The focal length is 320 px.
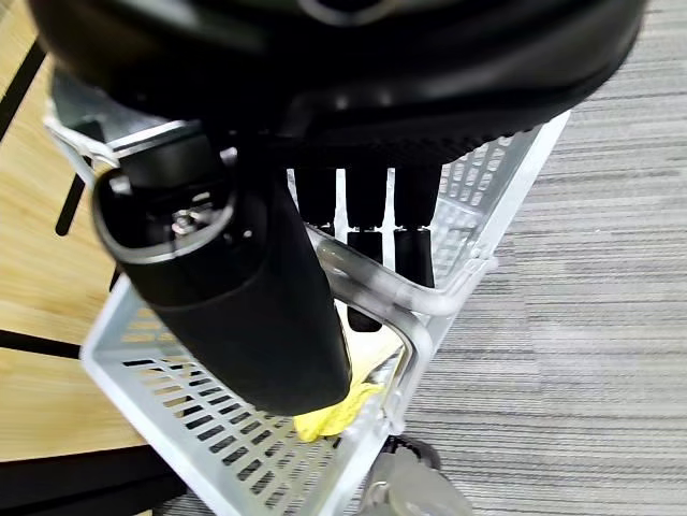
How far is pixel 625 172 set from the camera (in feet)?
2.117

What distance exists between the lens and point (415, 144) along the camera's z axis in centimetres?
6.0

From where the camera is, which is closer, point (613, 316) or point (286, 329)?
point (286, 329)

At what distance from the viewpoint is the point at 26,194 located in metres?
0.342

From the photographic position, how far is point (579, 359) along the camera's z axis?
54.4 centimetres

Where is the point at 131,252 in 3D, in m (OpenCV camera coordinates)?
(-0.035, -0.003, 0.054)

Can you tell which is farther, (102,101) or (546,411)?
(546,411)

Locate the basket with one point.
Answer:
[161,431]

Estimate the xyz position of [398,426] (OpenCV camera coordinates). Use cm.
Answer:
(3.9, 10.7, 22.0)

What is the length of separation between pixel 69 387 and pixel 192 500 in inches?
13.36

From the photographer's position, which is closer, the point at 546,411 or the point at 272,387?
the point at 272,387

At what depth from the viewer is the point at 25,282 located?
0.336m

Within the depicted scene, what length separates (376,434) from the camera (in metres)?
0.236

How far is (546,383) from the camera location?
1.777 feet

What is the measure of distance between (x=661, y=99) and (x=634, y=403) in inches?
25.84

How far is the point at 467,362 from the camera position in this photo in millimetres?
575

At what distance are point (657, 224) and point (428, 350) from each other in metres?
0.729

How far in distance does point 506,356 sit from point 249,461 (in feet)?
1.543
